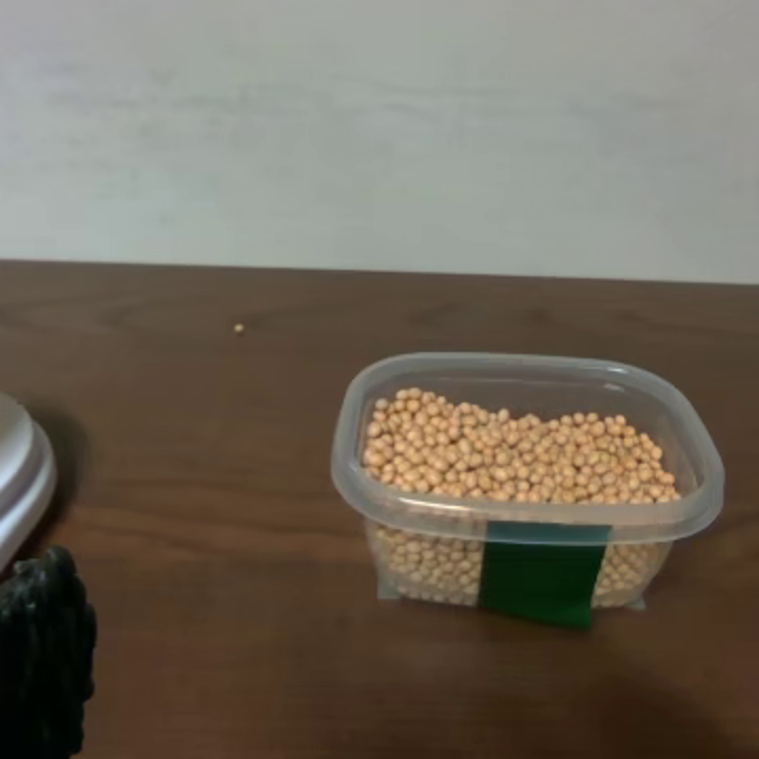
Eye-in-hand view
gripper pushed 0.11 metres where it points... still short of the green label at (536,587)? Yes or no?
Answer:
Yes
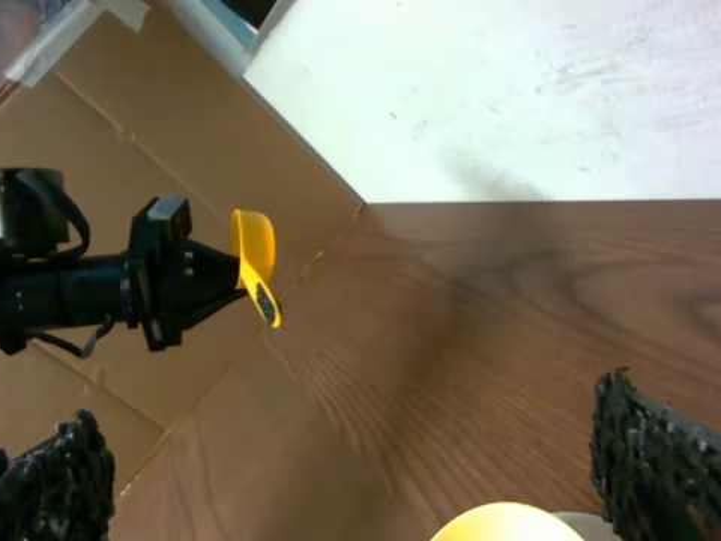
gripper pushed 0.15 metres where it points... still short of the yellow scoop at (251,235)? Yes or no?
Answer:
Yes
